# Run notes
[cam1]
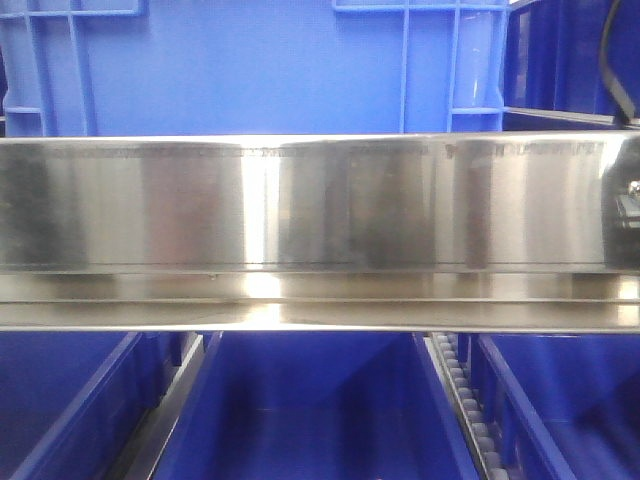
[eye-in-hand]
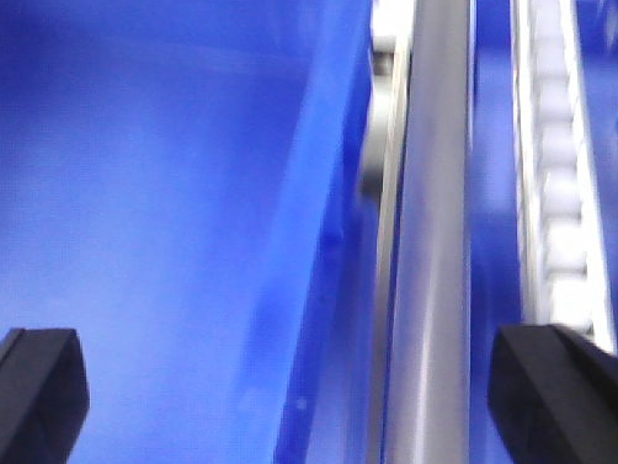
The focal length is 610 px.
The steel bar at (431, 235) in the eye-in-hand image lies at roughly 34.3 cm from the camera.
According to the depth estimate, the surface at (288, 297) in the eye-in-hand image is 18.3 cm from the camera.
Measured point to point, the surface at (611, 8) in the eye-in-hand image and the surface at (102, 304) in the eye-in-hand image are 42.6 cm apart.
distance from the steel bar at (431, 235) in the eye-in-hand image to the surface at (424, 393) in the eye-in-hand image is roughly 8.7 cm
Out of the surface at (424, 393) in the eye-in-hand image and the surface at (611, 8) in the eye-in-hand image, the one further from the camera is the surface at (611, 8) in the eye-in-hand image.
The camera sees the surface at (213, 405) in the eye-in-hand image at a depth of 31.5 cm.
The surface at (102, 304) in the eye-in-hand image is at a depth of 34.2 cm.
